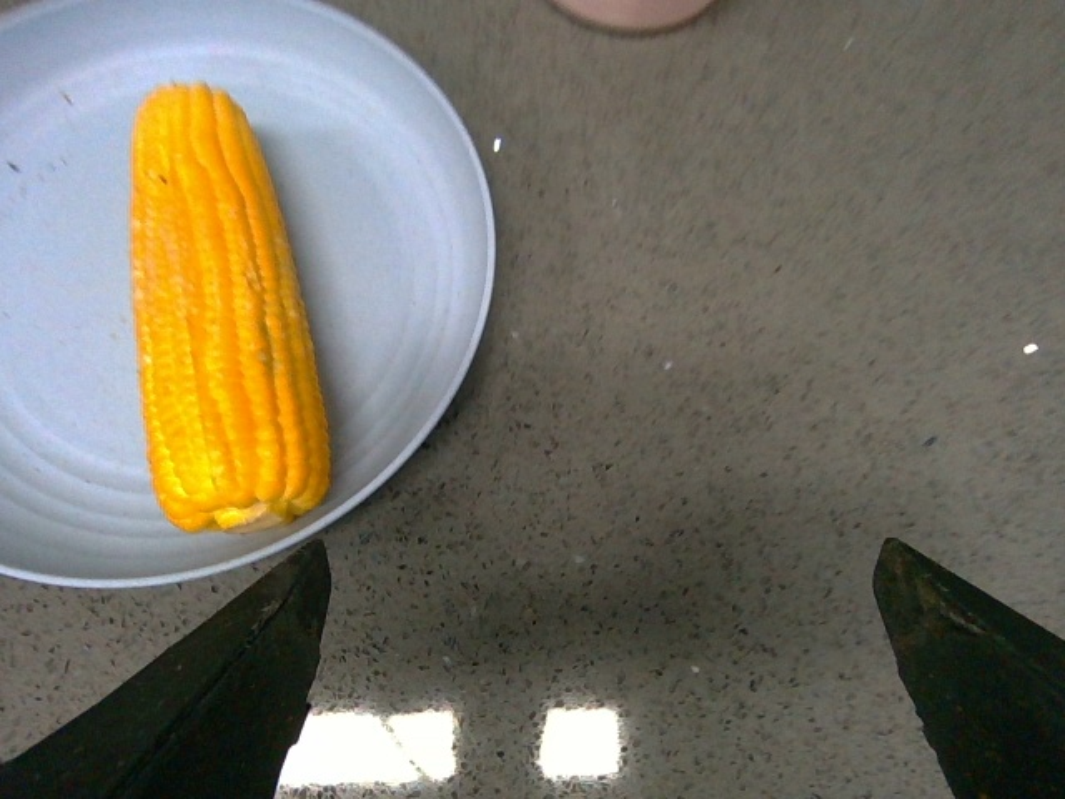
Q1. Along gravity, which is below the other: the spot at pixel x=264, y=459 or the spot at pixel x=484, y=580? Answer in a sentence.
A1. The one that's lower is the spot at pixel x=484, y=580.

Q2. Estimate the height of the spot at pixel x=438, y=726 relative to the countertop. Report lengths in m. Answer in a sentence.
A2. Measured up from the countertop, the spot at pixel x=438, y=726 is at 0.000 m.

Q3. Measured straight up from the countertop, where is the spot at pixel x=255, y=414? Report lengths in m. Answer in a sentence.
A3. Relative to the countertop, the height of the spot at pixel x=255, y=414 is 0.051 m.

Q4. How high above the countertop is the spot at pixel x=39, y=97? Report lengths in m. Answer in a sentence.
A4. Measured up from the countertop, the spot at pixel x=39, y=97 is at 0.015 m.

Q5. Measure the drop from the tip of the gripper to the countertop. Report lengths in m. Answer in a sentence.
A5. The fingertips are 0.136 m off the countertop.

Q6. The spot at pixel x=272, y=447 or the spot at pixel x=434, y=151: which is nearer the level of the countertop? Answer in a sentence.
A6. Of the spot at pixel x=272, y=447 and the spot at pixel x=434, y=151, the spot at pixel x=434, y=151 is lower.

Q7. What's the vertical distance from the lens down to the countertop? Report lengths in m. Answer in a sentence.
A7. The camera is 0.238 m above the countertop.

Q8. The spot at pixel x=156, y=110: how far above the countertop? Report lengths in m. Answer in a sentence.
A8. Measured up from the countertop, the spot at pixel x=156, y=110 is at 0.044 m.

